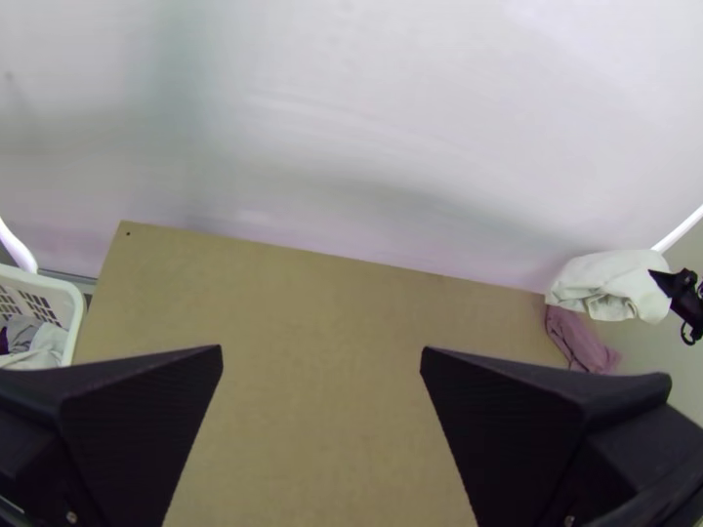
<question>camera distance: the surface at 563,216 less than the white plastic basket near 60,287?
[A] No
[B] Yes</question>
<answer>[A]</answer>
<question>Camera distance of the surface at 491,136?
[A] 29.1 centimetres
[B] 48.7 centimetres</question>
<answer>[B]</answer>
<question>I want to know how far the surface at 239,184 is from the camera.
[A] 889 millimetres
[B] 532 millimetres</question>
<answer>[B]</answer>
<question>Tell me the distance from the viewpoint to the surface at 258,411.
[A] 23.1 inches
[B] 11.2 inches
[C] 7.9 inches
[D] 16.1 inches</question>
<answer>[D]</answer>
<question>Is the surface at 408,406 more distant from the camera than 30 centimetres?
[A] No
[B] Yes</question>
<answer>[B]</answer>
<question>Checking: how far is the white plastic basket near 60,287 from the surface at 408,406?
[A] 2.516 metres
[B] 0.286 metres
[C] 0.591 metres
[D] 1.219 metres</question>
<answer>[C]</answer>
